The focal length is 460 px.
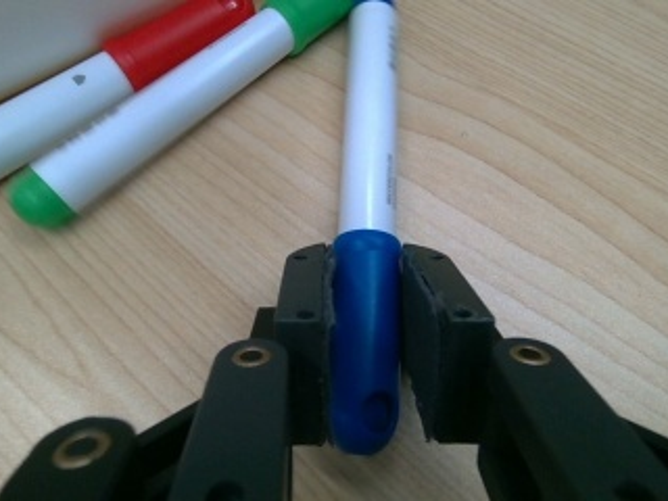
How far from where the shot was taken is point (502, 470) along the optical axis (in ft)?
0.219

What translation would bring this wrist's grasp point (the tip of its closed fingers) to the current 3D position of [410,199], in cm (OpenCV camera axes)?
(1.4, -2.1, 1.5)

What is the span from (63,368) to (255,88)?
0.307ft

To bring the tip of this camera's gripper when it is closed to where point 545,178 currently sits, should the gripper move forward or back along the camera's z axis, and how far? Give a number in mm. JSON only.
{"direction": "forward", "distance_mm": 22}

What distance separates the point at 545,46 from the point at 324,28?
3.05 inches

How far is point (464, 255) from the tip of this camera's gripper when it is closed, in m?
0.030

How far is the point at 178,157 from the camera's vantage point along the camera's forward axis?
128 millimetres

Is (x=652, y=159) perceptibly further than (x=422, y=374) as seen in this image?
Yes

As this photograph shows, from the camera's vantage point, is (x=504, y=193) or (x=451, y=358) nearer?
(x=451, y=358)

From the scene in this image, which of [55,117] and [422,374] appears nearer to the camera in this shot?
[422,374]

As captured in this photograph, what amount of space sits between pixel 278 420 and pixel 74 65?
12.0cm

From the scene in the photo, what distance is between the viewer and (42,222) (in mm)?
110

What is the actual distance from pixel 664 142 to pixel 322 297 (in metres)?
0.132

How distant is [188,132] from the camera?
13.1cm

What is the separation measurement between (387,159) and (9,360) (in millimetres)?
98

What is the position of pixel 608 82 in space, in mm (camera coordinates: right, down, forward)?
(92, -56, 152)

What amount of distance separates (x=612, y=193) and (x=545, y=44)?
6.0 centimetres

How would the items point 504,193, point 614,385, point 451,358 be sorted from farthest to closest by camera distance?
point 504,193, point 614,385, point 451,358

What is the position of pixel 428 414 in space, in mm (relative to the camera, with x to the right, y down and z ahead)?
(16, 27, 76)

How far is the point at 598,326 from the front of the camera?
0.382 feet

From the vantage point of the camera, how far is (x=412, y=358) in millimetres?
84

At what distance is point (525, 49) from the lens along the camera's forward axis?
156 mm

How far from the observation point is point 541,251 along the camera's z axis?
12.4 cm

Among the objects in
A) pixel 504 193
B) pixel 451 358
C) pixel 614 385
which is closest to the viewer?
pixel 451 358

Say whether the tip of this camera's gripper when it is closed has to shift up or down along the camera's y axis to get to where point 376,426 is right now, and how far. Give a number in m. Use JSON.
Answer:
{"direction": "down", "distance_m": 0.024}

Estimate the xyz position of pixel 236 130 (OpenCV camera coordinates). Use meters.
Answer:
(-0.029, -0.035, 0.133)

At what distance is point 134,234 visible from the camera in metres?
0.117
